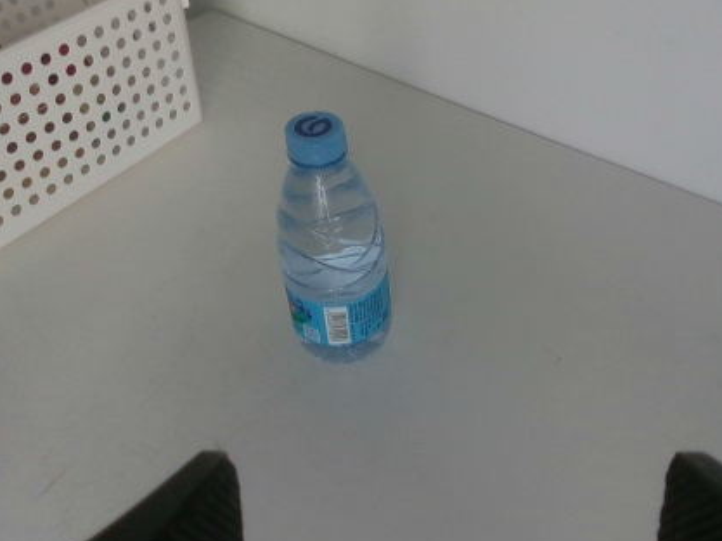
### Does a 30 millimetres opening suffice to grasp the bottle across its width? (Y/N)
N.

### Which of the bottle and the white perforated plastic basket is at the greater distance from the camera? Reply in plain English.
Given the bottle and the white perforated plastic basket, the farther one from the lens is the white perforated plastic basket.

